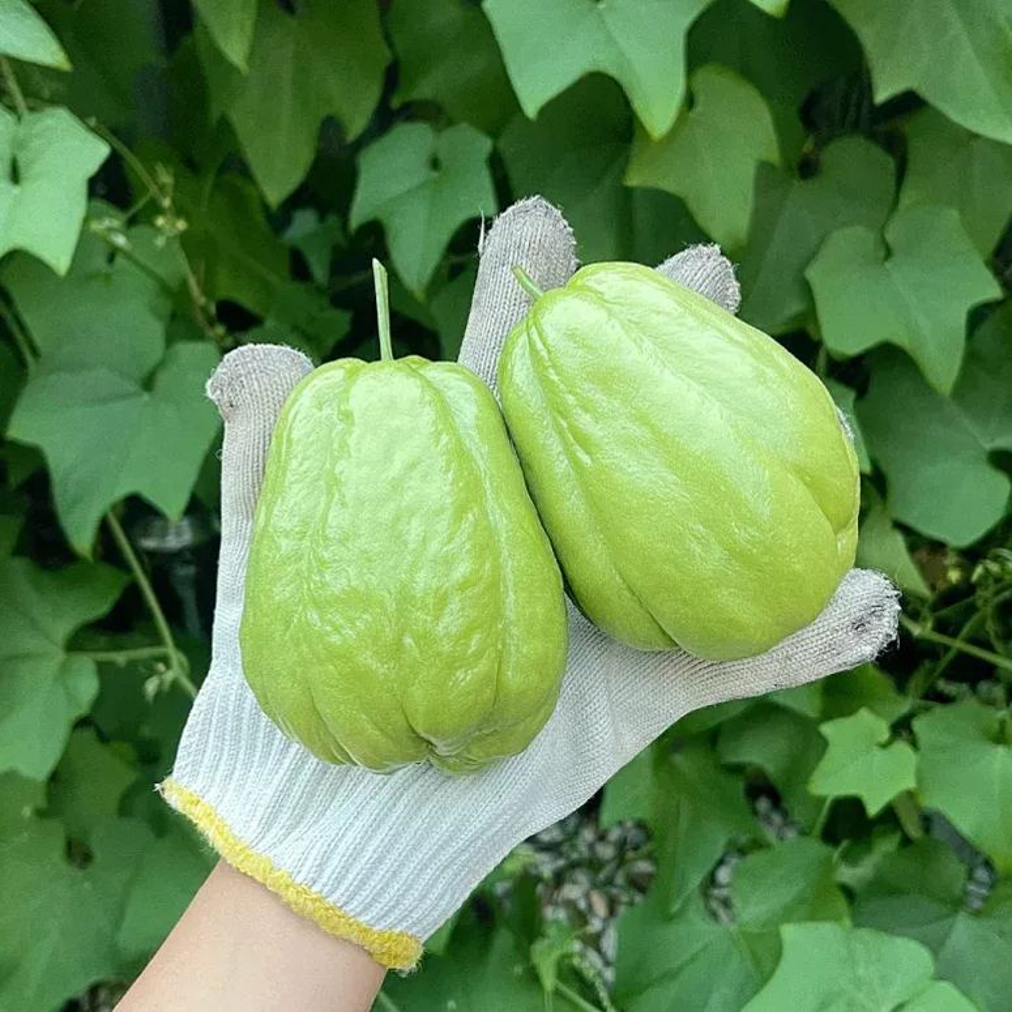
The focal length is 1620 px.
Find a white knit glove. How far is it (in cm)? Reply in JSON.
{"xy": [422, 810], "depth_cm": 46.3}
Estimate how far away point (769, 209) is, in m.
0.538
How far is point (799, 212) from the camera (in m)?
0.538
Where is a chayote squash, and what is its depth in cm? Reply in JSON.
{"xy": [401, 573], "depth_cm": 38.7}
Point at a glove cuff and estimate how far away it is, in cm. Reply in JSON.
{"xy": [286, 884], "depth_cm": 44.6}
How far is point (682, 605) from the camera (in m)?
0.398
